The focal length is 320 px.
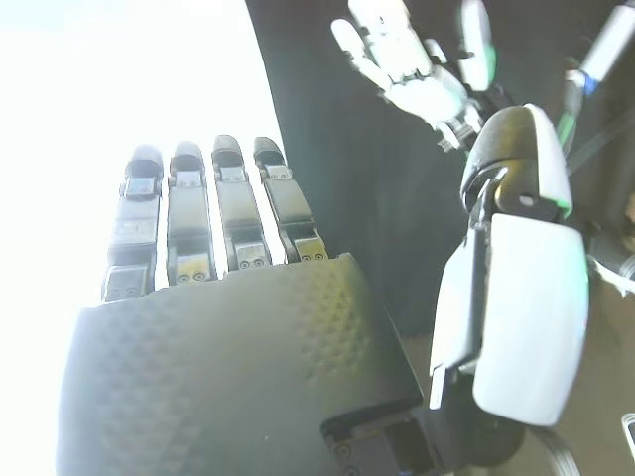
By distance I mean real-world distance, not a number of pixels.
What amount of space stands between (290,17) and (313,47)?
0.209ft

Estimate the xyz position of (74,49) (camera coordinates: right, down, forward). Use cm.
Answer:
(-27.8, -23.5, 33.7)

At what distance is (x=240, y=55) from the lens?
46.4cm

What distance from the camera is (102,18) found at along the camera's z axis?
1.138 feet

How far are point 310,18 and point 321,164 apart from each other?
0.857 feet

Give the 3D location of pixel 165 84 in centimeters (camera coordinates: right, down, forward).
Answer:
(-20.8, -23.1, 41.6)

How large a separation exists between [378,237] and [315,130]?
0.816 ft

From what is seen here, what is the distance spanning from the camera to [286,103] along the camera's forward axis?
0.59 m

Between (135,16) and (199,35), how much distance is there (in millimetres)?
83

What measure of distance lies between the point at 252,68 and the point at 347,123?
20.4 centimetres

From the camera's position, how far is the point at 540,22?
526mm

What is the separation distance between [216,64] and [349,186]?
1.033 ft

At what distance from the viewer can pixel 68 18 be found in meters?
0.33

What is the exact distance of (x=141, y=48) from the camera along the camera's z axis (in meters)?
0.38

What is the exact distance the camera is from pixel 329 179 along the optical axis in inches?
24.96

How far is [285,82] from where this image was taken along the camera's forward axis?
0.58 m

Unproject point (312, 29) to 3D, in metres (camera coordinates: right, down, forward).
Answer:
(-0.013, -0.414, 0.563)

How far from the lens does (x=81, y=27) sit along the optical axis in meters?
0.34
